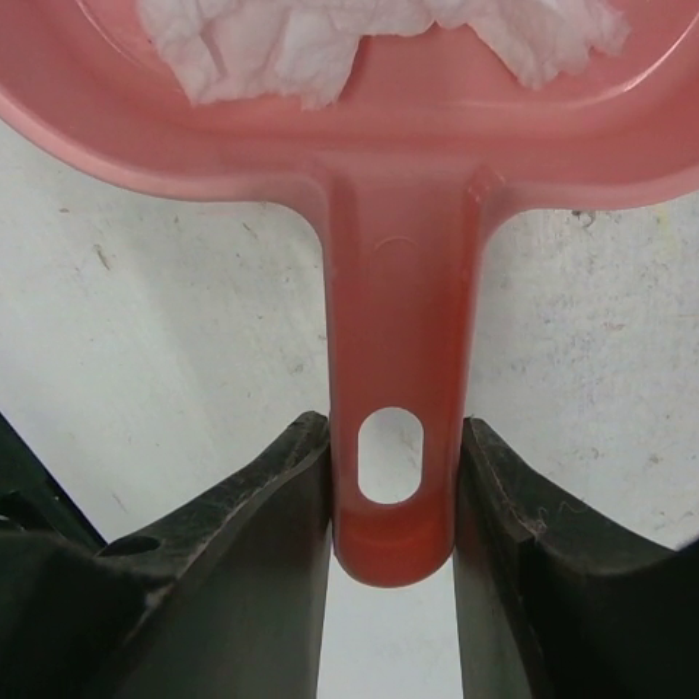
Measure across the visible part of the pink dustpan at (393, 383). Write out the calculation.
Real size ≈ 10.8 cm
Endpoints: (393, 38), (393, 586)
Size in pixels = 586 - 38 = 548 px
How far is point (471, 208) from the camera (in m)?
0.10
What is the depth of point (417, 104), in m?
0.12
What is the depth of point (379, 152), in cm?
10.2
